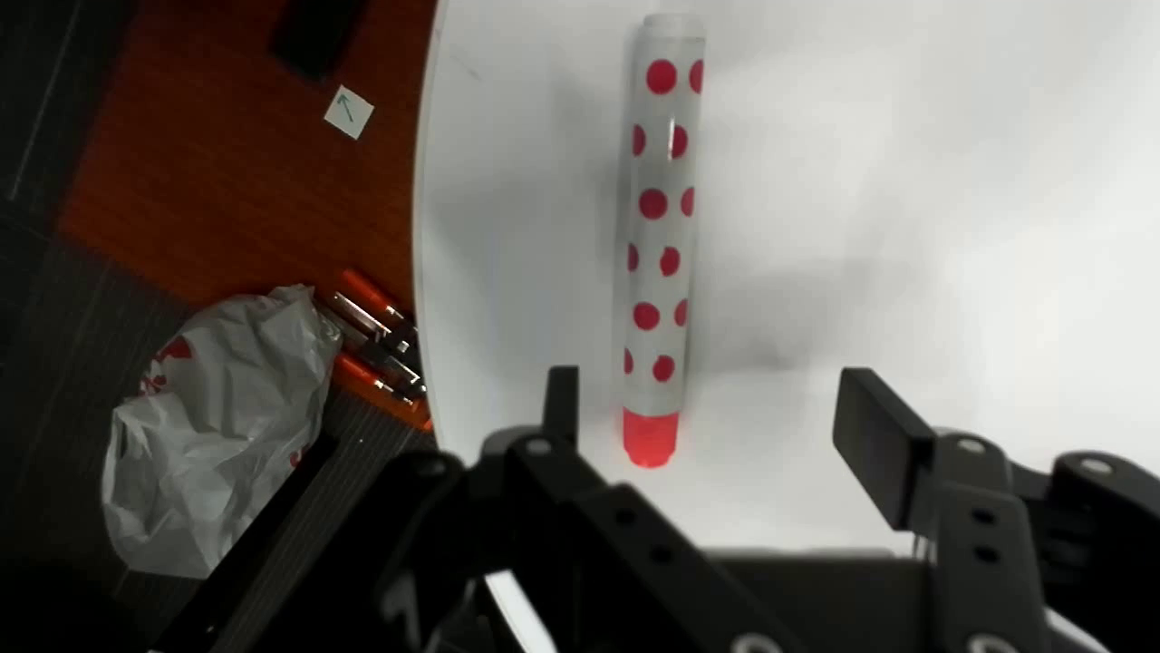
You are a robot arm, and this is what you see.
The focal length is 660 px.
Input: 10 cm wide hole, the plastic bag at [227, 427] pass or not
A: Yes
B: No
Output: B
Input: depth of the plastic bag at [227, 427]
A: 53.9 cm
B: 75.5 cm
C: 38.5 cm
Output: B
